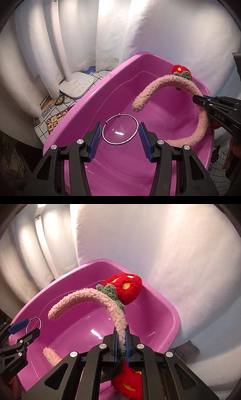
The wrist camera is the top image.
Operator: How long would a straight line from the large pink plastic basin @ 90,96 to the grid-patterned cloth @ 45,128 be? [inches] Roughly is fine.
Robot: approx. 11 in
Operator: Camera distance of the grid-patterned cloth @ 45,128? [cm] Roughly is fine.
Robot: approx. 25 cm
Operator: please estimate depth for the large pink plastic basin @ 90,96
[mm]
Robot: approx. 134 mm
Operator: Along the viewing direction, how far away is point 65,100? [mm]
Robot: approx. 330 mm
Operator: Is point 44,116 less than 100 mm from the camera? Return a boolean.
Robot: false
